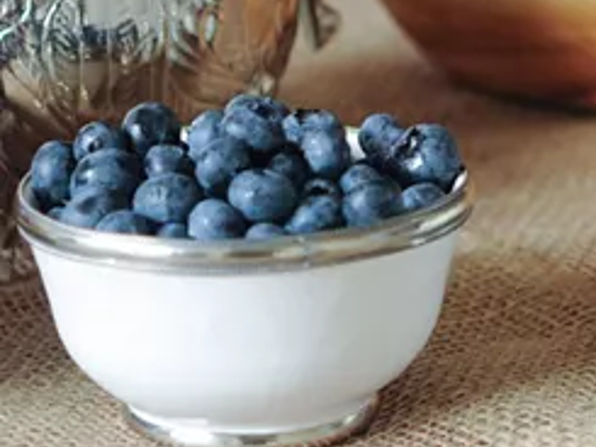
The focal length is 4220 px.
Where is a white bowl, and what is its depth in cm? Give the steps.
Location: (246, 321)
Edges: (57, 326), (436, 317)
Apparent span = √((436 - 57)² + (326 - 317)²) = 379 px
Physical span ≈ 9.2 cm
Distance from the camera = focal length · physical span / apparent span = 4220 · 9.2 / 379 = 102.4 cm
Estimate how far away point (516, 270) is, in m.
1.141
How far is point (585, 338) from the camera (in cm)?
109.9
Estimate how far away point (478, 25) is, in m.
1.238
